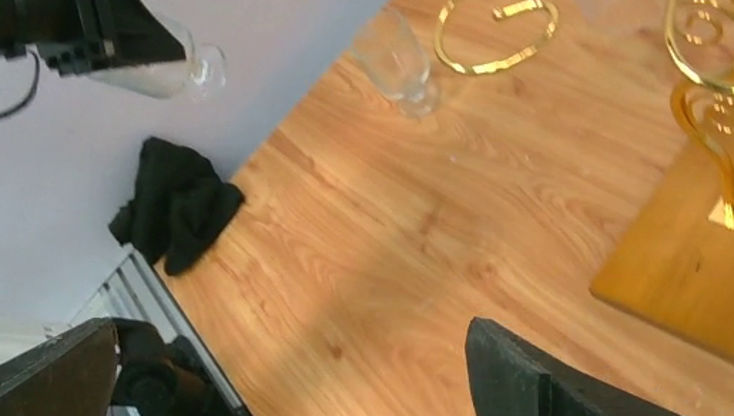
<question>For the log: distance between point (670,168) and the mug seen at (178,70)? Reply in plain English.</question>
<answer>From point (670,168) to the mug seen at (178,70) it is 42.4 cm.</answer>
<question>From where this photo was taken, how far away is the mug seen at (178,70)? Reply in plain English.</question>
<answer>From the viewpoint of this photo, the mug seen at (178,70) is 50.9 cm away.</answer>
<question>How far do you reckon point (707,275) is from point (341,2)? Reply in plain English.</question>
<answer>Point (341,2) lies at a distance from point (707,275) of about 63.6 cm.</answer>
<question>Depth reading at point (540,395)? Reply in plain English.</question>
<answer>Point (540,395) sits 10.2 cm from the camera.</answer>
